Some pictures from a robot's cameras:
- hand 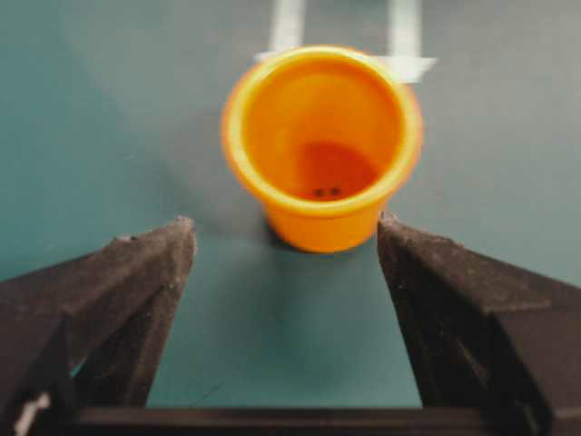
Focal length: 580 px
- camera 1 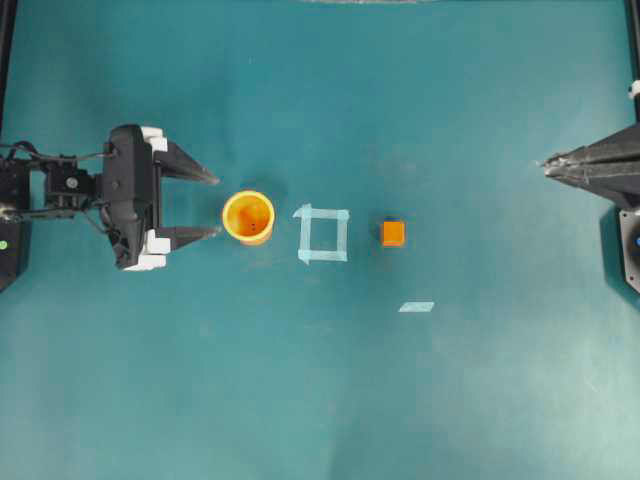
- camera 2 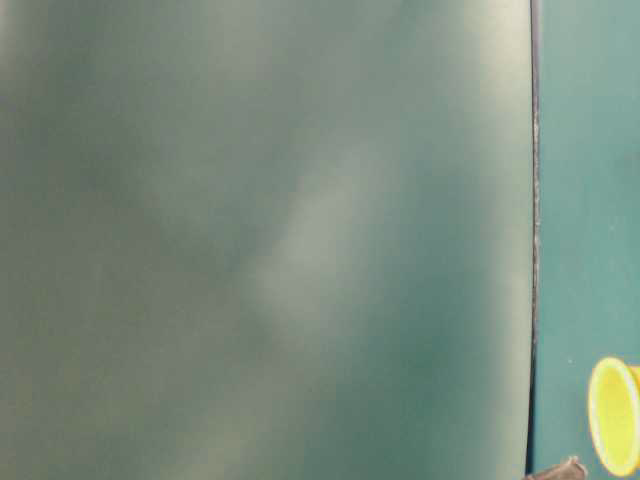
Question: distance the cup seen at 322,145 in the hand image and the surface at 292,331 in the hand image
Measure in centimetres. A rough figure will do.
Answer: 7

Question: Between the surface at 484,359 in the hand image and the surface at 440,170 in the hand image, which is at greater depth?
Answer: surface at 440,170 in the hand image

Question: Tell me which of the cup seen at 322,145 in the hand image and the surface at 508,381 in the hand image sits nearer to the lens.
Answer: surface at 508,381 in the hand image

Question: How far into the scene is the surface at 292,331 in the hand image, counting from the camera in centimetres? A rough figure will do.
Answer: 20

